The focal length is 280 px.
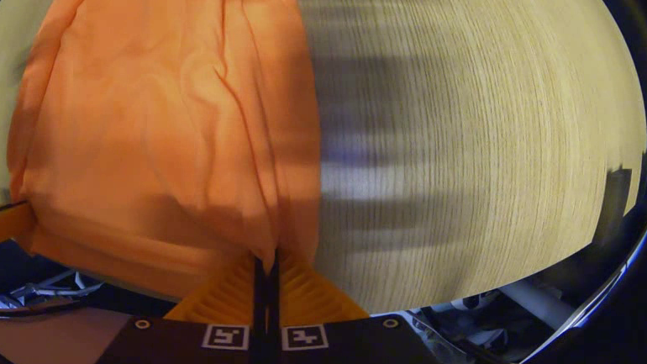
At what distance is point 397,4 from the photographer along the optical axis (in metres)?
0.126

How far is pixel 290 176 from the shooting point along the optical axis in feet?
0.440

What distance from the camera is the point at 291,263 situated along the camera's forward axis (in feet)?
0.416

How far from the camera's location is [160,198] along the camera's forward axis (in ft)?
0.441

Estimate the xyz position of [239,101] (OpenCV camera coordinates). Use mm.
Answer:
(-41, -45, 123)

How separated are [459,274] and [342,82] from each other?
14.9 centimetres

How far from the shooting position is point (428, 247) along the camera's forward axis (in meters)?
0.144

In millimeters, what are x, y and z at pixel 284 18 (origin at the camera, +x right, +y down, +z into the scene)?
(-17, -102, 123)

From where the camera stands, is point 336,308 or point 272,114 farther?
point 272,114

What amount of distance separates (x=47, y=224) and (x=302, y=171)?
21.9 centimetres

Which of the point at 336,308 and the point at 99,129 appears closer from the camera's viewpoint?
the point at 336,308

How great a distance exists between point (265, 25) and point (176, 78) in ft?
0.202

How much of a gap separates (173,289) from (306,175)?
0.121m

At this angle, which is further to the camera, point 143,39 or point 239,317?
point 143,39

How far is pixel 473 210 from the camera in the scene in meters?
0.141

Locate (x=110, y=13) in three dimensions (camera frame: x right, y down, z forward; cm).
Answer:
(-15.5, -14.2, 11.5)

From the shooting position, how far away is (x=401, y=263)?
0.146 m

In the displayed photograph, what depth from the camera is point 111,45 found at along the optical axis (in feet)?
0.396

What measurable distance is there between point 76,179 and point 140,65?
0.344 ft

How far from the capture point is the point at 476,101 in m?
0.133

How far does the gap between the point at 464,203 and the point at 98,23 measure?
0.952 ft
